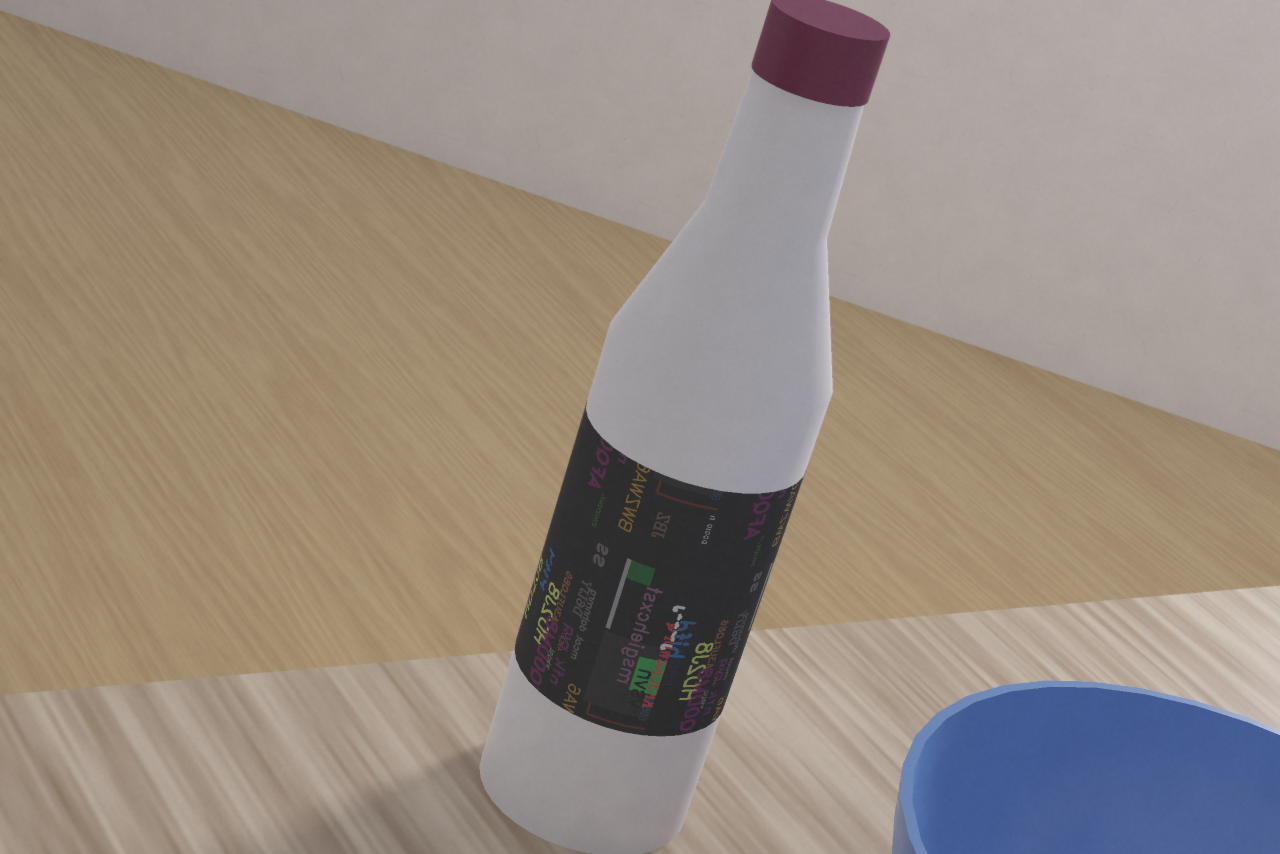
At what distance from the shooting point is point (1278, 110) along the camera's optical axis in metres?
3.49

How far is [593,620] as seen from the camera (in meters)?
0.60

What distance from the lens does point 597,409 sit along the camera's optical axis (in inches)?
23.30

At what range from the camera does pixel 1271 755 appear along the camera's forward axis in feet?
2.12

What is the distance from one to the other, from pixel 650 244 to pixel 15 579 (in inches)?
62.44

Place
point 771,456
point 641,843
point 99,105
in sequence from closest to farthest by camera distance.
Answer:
point 771,456 → point 641,843 → point 99,105

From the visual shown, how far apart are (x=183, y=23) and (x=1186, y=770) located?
3.38 metres

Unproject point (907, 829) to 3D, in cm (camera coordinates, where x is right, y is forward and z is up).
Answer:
(6.4, 55.0, -9.6)

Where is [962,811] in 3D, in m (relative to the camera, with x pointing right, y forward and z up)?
(0.087, 0.622, -0.103)

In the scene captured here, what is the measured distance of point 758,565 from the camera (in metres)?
0.60

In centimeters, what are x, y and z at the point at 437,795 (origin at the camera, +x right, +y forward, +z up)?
(-5.5, 63.2, -10.1)

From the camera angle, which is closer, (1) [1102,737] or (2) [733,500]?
(2) [733,500]

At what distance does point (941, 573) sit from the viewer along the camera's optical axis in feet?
9.71

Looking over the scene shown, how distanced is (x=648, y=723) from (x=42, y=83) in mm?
3218

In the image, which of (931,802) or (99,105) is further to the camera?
(99,105)

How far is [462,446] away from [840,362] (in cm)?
80.8

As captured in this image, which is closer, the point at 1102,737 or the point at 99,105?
the point at 1102,737

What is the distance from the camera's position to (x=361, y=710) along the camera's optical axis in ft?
2.16

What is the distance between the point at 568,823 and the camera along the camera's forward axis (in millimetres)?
624

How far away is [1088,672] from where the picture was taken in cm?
80.2

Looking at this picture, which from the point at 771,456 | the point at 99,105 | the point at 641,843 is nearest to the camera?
the point at 771,456

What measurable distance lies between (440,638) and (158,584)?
0.993ft

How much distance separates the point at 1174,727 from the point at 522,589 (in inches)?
78.79
